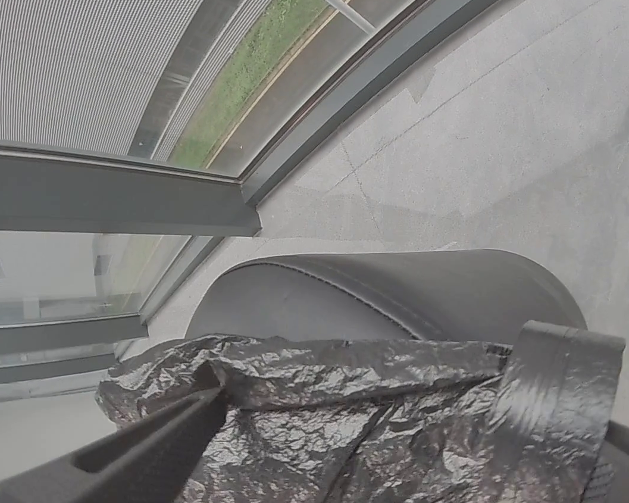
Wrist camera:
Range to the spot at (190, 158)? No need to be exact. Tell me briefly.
About 685 mm.

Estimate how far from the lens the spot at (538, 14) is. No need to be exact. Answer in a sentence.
It's 354 mm away.

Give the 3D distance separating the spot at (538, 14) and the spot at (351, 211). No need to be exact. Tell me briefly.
approx 521 mm

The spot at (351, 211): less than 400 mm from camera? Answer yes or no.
no

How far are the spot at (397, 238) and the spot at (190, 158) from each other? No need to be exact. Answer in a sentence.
The distance is about 505 mm.

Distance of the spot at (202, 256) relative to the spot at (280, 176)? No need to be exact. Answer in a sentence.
It comes to 438 mm.

